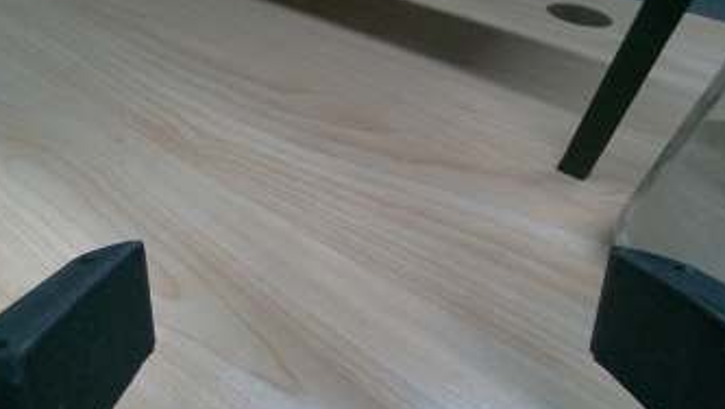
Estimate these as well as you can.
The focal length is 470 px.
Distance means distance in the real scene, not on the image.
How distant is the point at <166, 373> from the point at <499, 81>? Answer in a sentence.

It comes to 155 millimeters.

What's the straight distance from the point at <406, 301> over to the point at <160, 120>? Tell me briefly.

92 millimeters or so.

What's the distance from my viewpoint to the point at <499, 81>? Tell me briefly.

Maybe 185 millimeters.

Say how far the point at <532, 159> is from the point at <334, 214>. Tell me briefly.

67 millimeters

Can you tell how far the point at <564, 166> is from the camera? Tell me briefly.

143 millimeters from the camera.

